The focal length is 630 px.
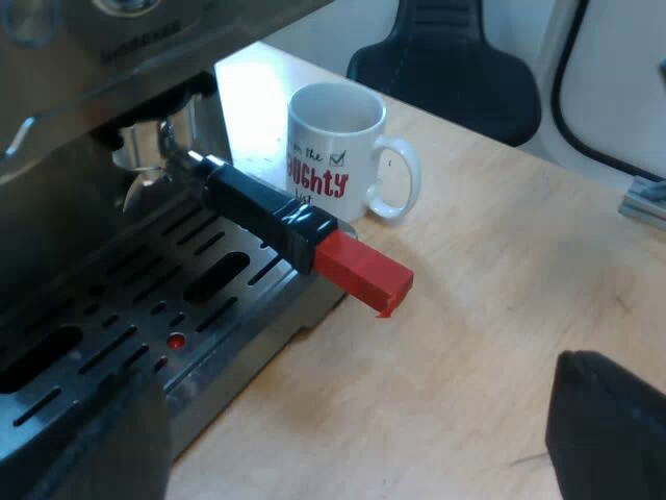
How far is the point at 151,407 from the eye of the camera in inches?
4.38

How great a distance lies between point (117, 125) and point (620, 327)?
1.287 ft

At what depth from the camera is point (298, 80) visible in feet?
2.38

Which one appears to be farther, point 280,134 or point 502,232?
point 280,134

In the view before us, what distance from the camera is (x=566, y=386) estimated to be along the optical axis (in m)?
0.11

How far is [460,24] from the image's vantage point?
1168 millimetres

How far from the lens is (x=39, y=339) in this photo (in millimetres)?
375

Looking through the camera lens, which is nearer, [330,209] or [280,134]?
[330,209]

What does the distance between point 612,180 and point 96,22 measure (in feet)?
4.45

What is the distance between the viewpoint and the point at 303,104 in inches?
21.07

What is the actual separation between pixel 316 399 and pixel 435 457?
0.282 feet

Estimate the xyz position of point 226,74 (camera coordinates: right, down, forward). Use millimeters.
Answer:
(-131, -217, 721)

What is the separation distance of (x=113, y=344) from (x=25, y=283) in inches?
2.69

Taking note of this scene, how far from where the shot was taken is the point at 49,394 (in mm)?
349

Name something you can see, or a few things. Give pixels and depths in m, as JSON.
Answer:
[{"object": "espresso machine", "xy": [104, 313], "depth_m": 0.393}]

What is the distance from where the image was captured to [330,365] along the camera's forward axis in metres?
0.45

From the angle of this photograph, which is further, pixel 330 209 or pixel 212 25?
pixel 330 209

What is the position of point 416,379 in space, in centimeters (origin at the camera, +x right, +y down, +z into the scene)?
(5.3, 8.0, 44.5)
